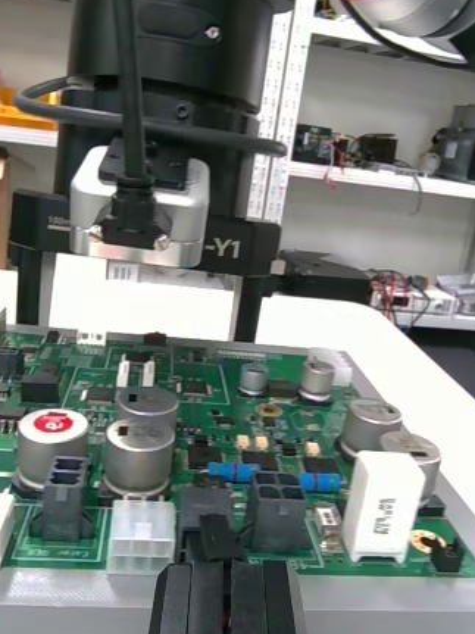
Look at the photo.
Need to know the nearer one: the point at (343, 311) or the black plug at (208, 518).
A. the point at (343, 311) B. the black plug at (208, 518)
B
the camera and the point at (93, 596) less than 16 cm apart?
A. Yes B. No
A
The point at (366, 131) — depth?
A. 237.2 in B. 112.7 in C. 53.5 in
B
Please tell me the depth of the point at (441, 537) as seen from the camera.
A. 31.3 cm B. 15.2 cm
B
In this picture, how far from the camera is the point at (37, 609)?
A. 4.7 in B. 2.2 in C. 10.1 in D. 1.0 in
A
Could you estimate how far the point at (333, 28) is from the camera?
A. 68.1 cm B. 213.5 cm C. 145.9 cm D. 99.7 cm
B
